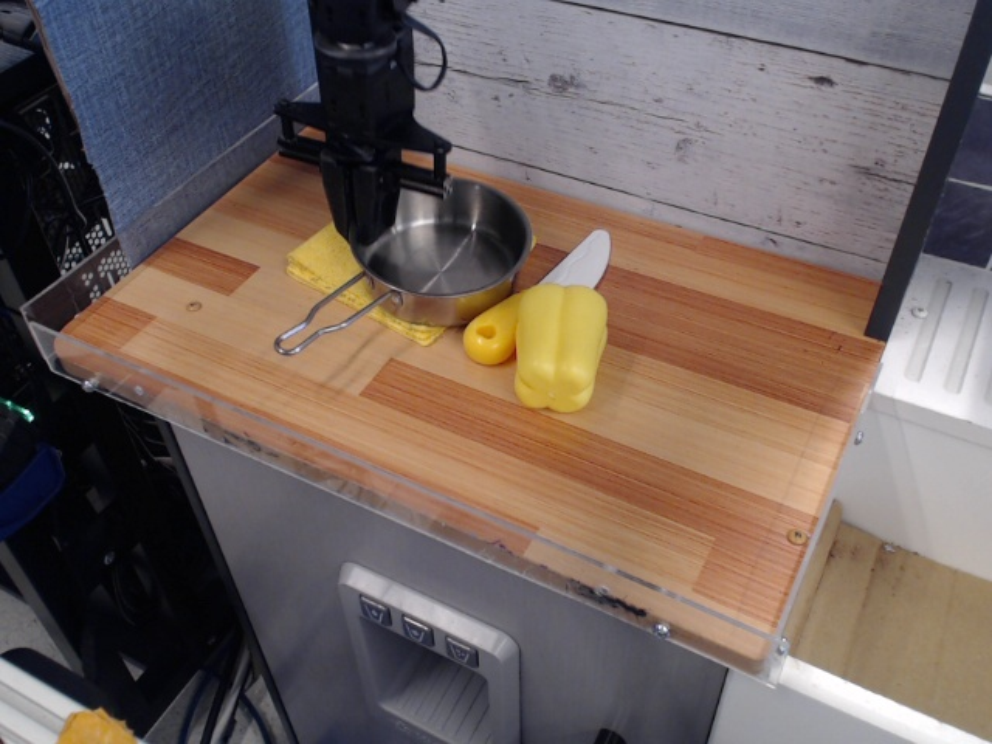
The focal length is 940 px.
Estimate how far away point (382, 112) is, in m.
0.473
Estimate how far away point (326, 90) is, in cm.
46.5
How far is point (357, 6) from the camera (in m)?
0.433
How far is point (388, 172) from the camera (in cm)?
48.7
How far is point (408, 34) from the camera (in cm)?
47.5
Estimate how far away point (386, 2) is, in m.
0.441
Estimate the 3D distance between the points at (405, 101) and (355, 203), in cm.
6.3
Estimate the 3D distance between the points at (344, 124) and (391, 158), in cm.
2.9
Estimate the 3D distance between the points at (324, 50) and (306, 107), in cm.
5.7
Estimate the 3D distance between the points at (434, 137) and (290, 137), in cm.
8.5
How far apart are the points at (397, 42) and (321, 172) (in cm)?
7.8
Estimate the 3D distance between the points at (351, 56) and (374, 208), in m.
0.082
